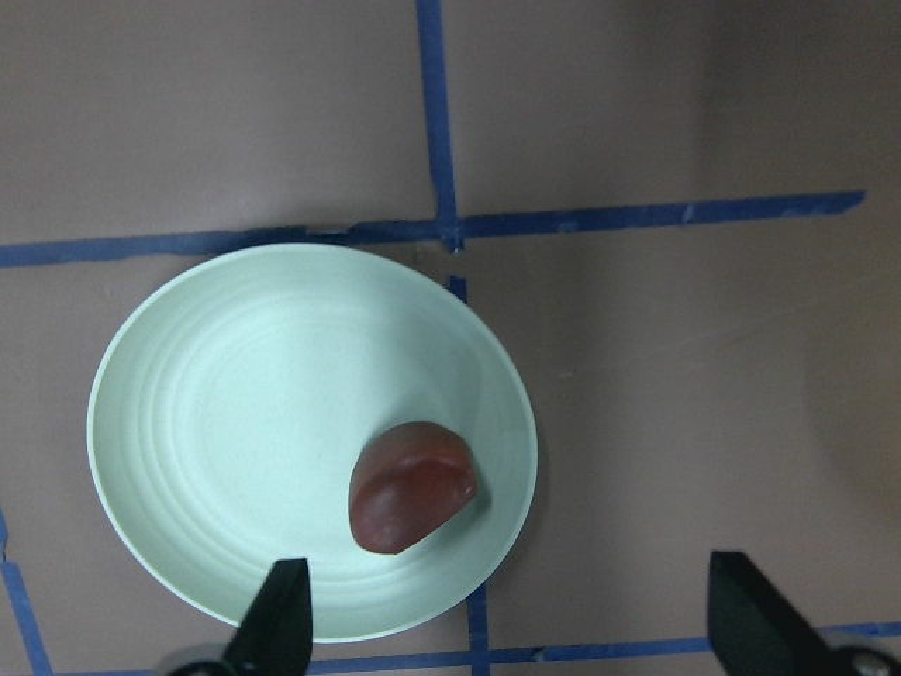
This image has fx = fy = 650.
Along the gripper's pointing direction, how far is the fingertip plane from the pale green plate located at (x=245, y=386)?
A) 0.150 m
B) 0.075 m
-> A) 0.150 m
Operator check: the pale green plate left or right of TCP?
A) left
B) right
-> A) left
